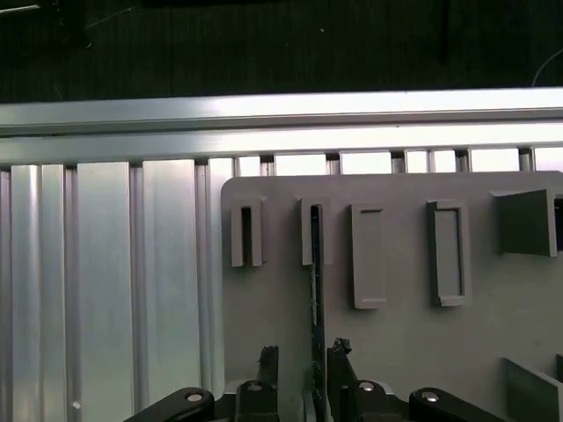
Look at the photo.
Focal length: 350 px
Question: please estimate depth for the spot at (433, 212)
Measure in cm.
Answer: Somewhere near 19.4 cm.

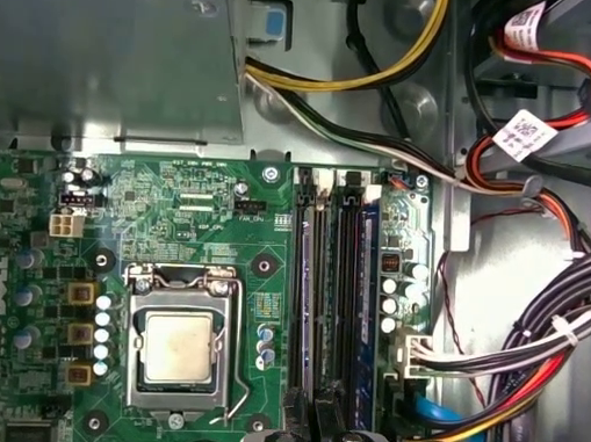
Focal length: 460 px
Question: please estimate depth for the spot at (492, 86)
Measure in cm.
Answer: Somewhere near 23.7 cm.

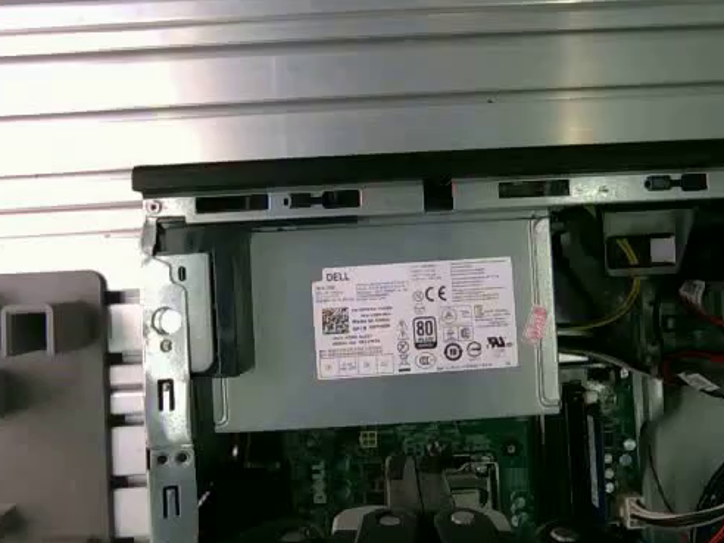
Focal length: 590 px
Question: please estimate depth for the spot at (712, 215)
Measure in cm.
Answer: Somewhere near 30.0 cm.

